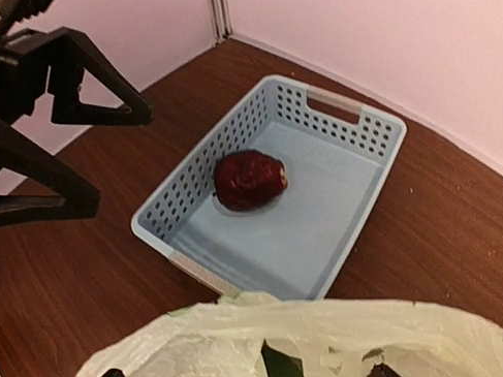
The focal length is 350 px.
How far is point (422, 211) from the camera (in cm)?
42.4
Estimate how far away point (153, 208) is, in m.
0.376
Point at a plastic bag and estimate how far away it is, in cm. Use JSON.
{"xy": [192, 367], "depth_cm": 21.1}
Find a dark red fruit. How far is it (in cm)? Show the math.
Location: (250, 178)
Endpoints: (215, 187), (284, 172)
Size in the image = sqrt((284 - 215)^2 + (187 - 172)^2) = 71 px
Physical size: about 8.2 cm
Distance from the camera = focal length * physical size / size in the image = 350 * 8.2 / 71 = 40.4 cm
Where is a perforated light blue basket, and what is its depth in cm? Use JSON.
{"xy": [284, 250], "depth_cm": 41.2}
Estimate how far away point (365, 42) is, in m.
0.524
